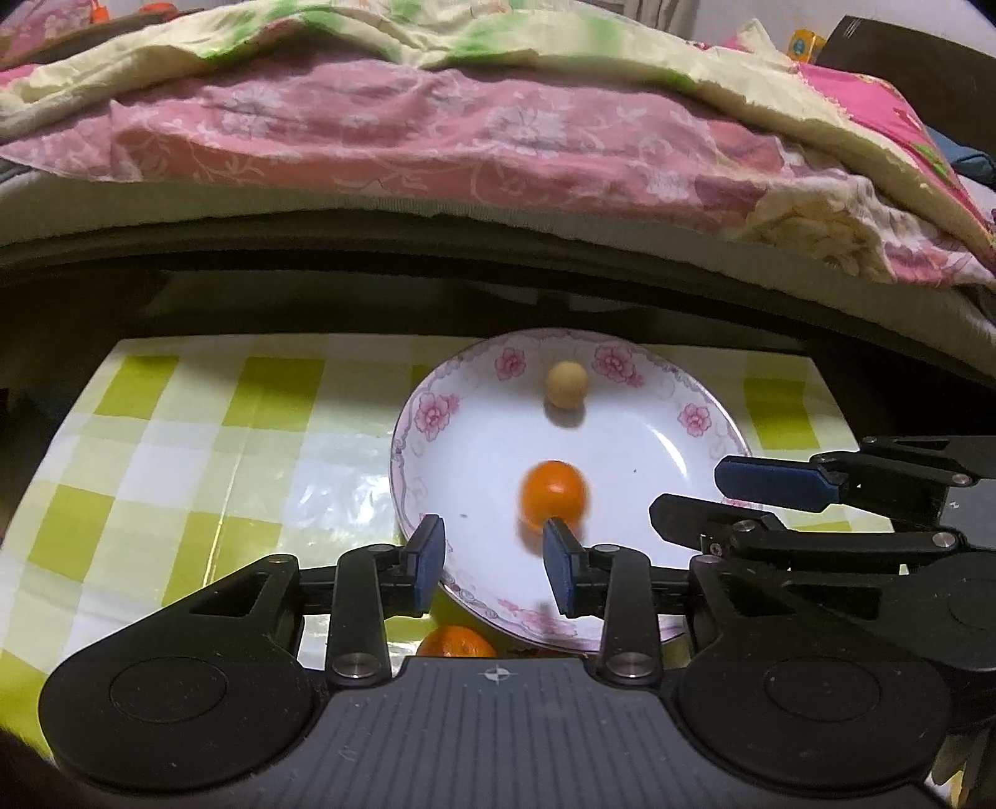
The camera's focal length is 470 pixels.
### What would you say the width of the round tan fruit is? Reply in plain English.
The width across the round tan fruit works out to 0.024 m.

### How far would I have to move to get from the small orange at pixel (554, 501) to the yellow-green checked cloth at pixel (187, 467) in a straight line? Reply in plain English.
The Euclidean distance from the small orange to the yellow-green checked cloth measures 0.200 m.

